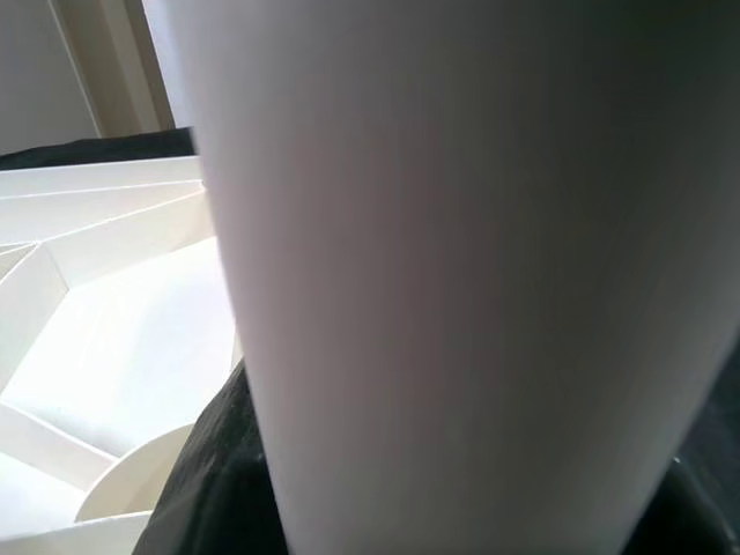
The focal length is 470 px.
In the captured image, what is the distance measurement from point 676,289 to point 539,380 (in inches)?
0.70

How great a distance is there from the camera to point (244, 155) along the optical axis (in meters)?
0.047

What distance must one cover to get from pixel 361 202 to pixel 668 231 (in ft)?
0.102

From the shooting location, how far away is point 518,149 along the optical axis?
4.2 cm

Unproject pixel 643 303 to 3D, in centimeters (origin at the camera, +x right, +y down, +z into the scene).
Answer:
(3.0, 0.3, 5.0)

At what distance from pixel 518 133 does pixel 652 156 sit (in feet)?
0.042

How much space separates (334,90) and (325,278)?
0.019 m

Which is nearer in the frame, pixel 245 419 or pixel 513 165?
pixel 513 165

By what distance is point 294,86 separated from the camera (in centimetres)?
4.3

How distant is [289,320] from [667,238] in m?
0.041

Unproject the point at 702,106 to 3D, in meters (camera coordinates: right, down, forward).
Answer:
(0.030, -0.015, 0.042)

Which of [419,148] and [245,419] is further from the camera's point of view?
[245,419]

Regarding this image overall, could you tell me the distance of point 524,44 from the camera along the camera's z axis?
39mm

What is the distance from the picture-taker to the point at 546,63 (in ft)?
0.129

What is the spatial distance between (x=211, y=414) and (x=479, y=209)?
5.0 centimetres

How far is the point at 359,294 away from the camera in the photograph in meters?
0.050

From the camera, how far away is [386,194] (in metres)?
0.045

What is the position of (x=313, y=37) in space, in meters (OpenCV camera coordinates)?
(-0.005, -0.020, 0.040)

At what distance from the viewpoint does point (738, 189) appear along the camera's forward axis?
4.7 centimetres

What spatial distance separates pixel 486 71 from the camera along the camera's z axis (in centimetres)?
4.0
